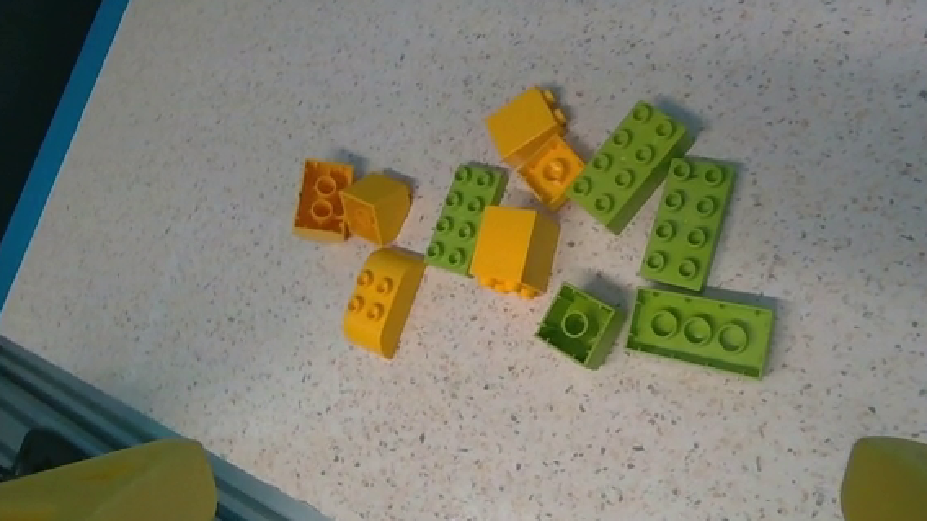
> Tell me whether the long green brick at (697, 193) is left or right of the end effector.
right
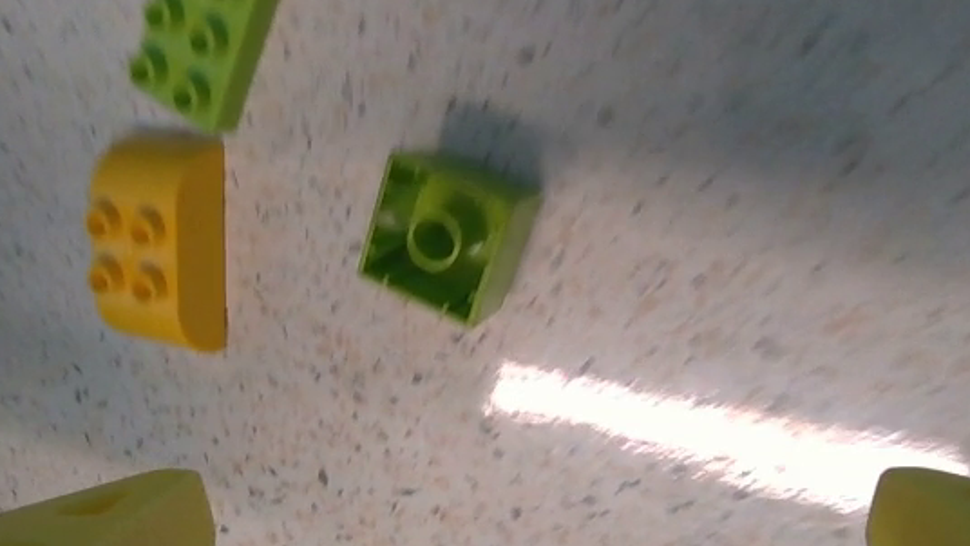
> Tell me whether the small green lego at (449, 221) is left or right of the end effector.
left
